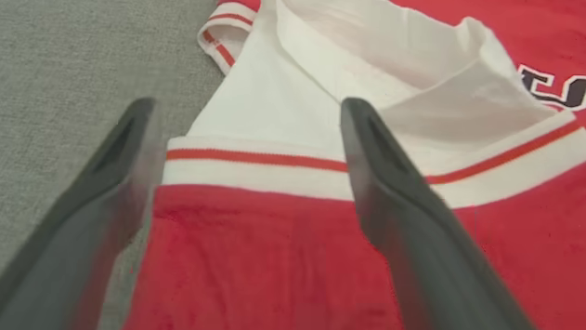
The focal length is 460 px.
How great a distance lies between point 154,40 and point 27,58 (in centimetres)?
6.1

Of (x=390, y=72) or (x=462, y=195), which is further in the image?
(x=390, y=72)

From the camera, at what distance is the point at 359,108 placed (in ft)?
0.327

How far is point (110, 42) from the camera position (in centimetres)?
21.0

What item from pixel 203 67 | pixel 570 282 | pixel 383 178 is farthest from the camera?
pixel 203 67

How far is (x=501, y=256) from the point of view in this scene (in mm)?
161

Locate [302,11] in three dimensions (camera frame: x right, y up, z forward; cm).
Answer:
(0.4, 6.8, 19.7)

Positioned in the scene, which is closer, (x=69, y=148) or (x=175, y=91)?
(x=69, y=148)

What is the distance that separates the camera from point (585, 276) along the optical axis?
16.2cm

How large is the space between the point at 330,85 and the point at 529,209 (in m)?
0.082

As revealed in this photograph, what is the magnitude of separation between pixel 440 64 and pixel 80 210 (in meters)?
0.150

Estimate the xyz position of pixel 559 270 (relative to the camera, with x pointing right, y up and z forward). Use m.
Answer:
(0.084, -0.033, 0.162)

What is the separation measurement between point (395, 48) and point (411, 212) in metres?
0.125

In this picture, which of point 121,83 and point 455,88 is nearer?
point 455,88

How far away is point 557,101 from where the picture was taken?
222 mm

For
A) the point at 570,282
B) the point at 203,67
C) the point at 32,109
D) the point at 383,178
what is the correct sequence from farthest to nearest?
the point at 203,67
the point at 32,109
the point at 570,282
the point at 383,178

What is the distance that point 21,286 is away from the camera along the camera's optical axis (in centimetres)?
6.1

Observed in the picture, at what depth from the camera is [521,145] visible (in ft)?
0.571

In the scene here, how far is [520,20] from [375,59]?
4.00 inches

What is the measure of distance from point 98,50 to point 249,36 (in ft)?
0.249

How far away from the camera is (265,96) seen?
0.582 ft

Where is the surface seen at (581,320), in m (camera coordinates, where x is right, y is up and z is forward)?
(0.087, -0.046, 0.156)

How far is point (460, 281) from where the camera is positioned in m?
0.071
